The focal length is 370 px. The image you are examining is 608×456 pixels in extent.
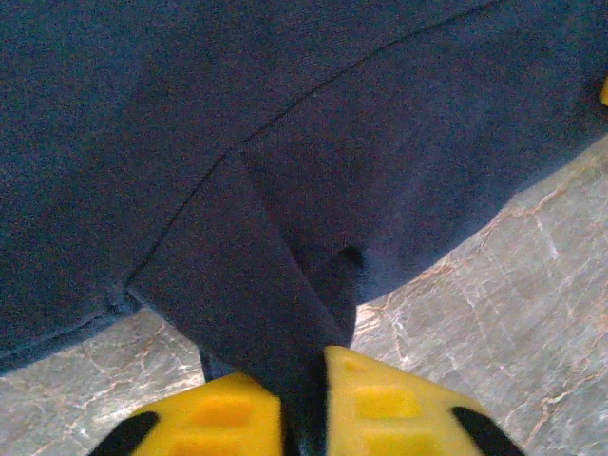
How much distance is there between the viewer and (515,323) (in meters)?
0.154

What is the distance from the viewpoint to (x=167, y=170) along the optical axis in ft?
0.324

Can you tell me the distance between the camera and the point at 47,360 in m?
0.104

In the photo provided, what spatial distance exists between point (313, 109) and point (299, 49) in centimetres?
1.8

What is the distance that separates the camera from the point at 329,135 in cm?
11.6

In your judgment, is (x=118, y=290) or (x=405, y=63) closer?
(x=118, y=290)

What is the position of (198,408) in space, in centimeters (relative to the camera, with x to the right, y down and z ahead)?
(-1.9, 3.3, 6.9)

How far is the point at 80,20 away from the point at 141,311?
0.078m

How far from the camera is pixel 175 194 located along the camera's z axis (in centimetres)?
9.9

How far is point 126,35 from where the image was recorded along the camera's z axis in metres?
0.093

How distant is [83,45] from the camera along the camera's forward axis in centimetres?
9.1

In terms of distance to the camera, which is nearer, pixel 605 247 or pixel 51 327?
pixel 51 327

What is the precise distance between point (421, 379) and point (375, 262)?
54 millimetres

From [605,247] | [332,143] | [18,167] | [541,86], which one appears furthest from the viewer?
[605,247]

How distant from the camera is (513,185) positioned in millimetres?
140

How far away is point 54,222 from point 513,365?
0.175 m

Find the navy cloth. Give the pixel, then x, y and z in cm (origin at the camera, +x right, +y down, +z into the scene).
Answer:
(285,190), at (-0.4, -1.1, 11.0)

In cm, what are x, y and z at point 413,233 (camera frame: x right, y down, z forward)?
(4.0, 0.1, 12.9)
